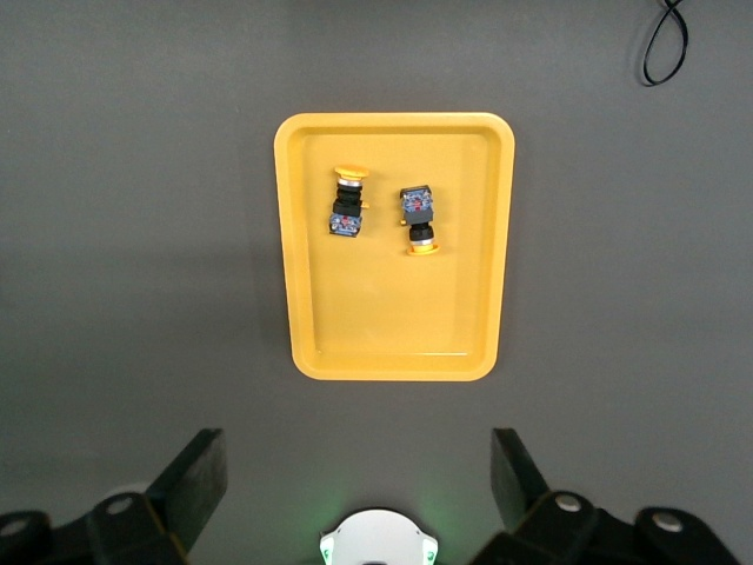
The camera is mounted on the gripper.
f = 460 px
- How wide must the gripper open to fit around the yellow tray? Roughly is fine.
- approximately 27cm
